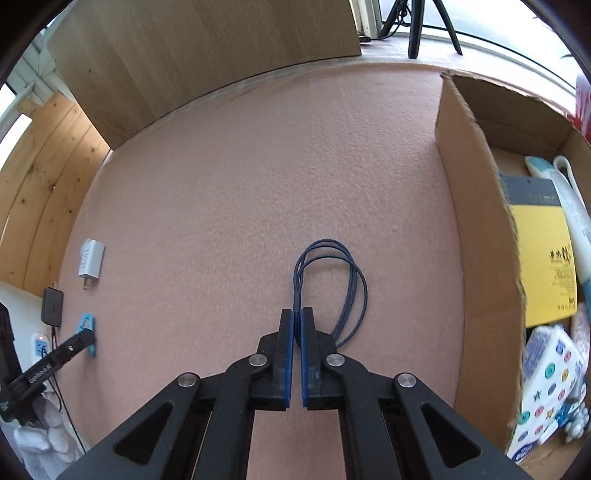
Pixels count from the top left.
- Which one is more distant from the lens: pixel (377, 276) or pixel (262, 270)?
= pixel (262, 270)
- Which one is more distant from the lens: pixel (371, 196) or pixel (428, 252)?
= pixel (371, 196)
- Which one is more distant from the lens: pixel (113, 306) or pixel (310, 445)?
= pixel (113, 306)
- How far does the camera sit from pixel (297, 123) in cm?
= 18.6
